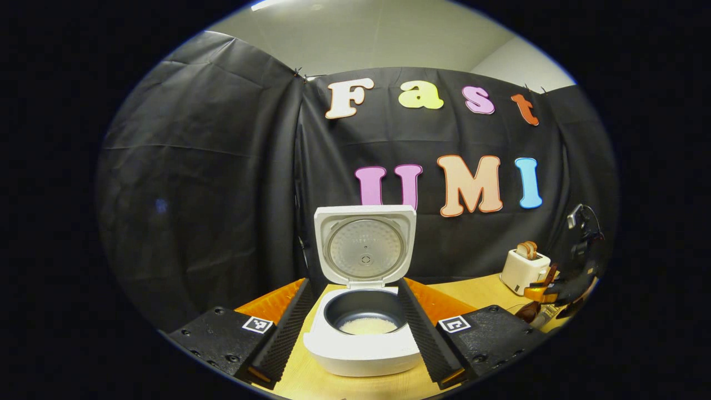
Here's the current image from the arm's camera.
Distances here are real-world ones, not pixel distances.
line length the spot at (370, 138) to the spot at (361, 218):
57 centimeters.
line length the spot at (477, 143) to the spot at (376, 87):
62 centimeters.
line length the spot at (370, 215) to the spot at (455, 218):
52 centimeters.
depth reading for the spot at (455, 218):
69 centimeters.
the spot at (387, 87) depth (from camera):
75 centimeters.
